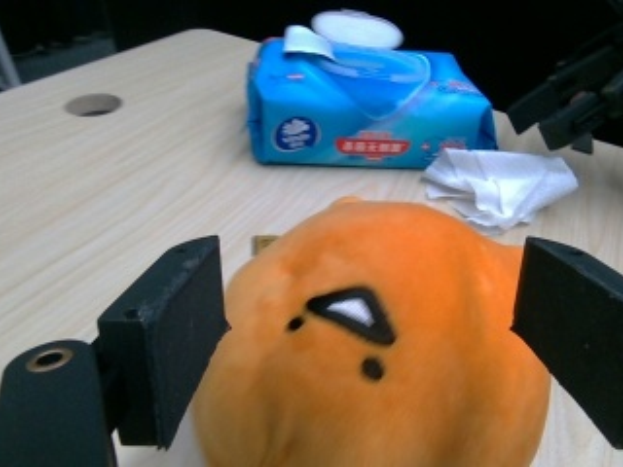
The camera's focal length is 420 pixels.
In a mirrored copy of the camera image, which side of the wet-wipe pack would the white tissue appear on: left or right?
left
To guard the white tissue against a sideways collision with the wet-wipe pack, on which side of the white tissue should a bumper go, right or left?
left
